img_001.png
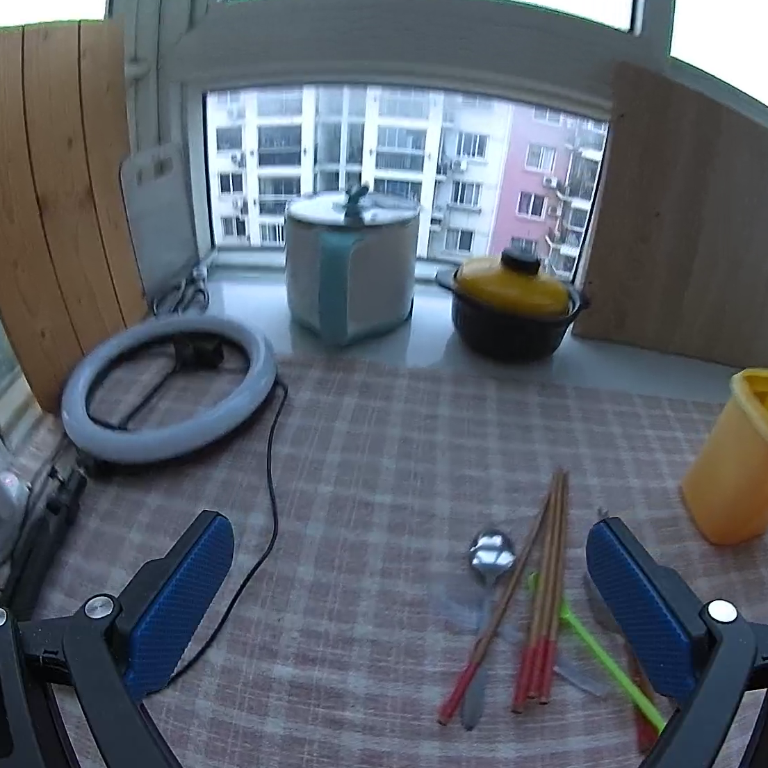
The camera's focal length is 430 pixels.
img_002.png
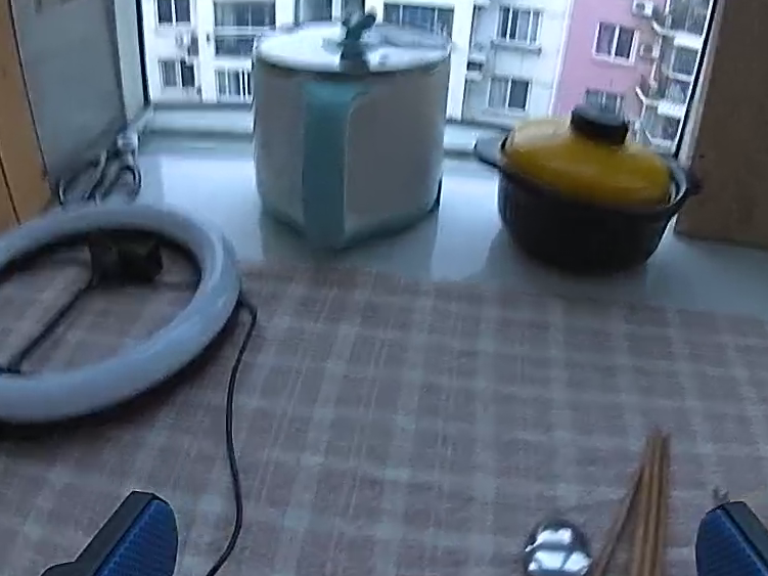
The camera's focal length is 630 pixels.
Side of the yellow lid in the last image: right.
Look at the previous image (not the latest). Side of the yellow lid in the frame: right.
